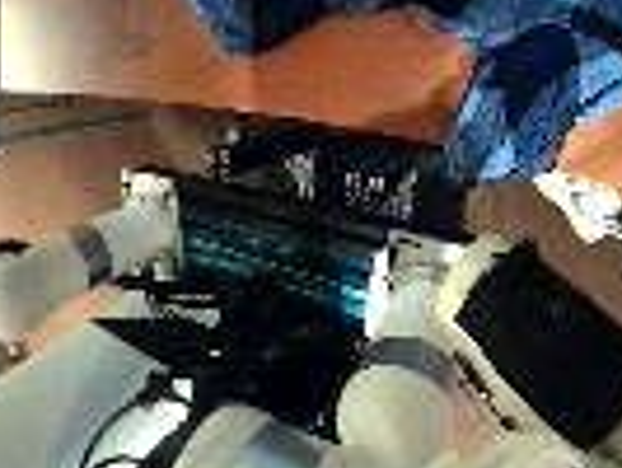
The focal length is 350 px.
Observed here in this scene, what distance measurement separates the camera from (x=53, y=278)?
393 millimetres

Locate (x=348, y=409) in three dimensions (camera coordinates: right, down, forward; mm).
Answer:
(28, 138, 261)

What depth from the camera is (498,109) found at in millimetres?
253

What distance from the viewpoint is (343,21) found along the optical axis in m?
0.291

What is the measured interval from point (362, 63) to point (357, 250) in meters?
0.223

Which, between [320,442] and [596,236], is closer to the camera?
[320,442]

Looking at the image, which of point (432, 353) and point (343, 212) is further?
point (343, 212)

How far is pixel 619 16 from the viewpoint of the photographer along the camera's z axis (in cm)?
18.1

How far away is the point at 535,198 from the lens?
0.902 metres

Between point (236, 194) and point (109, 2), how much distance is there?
1.117 ft

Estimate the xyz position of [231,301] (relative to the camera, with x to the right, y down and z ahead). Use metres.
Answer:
(-0.131, 0.112, 0.571)

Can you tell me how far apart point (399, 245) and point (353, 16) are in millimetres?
251

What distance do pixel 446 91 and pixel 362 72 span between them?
0.079m

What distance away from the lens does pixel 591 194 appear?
2.324 feet

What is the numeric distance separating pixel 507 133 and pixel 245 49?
0.874 ft

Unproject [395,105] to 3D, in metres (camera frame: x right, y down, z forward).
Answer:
(0.076, -0.116, 0.301)

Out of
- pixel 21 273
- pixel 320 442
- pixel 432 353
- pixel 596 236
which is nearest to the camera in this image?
pixel 320 442

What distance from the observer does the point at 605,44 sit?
19.3 cm

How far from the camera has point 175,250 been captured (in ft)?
1.897

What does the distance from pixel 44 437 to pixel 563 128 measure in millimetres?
1082

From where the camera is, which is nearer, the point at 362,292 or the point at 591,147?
the point at 591,147

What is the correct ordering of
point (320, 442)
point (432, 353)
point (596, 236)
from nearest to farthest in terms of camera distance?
point (320, 442) < point (432, 353) < point (596, 236)

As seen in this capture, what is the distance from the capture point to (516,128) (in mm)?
254
